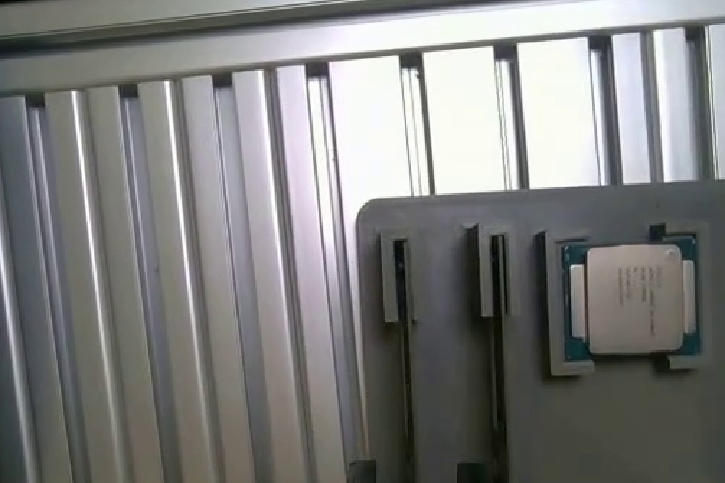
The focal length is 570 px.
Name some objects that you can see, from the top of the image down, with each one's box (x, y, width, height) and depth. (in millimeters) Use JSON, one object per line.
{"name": "gray plastic holder", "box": [538, 221, 173, 155], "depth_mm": 223}
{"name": "silver CPU processor", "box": [569, 244, 127, 111], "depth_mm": 220}

